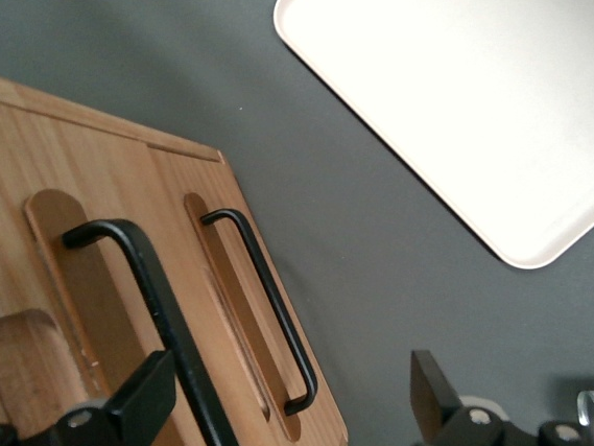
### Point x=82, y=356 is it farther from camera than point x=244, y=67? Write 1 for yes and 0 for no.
0

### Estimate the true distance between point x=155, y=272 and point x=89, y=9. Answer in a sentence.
A straight line from point x=155, y=272 to point x=89, y=9 would be 0.433 m long.

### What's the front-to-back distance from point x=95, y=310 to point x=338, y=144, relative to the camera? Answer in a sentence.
Relative to point x=95, y=310, point x=338, y=144 is further back by 0.251 m.

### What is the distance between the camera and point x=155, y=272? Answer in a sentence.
By my estimate, point x=155, y=272 is 0.179 m from the camera.

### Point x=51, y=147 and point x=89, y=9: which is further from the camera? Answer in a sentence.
Between point x=51, y=147 and point x=89, y=9, the greater distance from the camera belongs to point x=89, y=9.

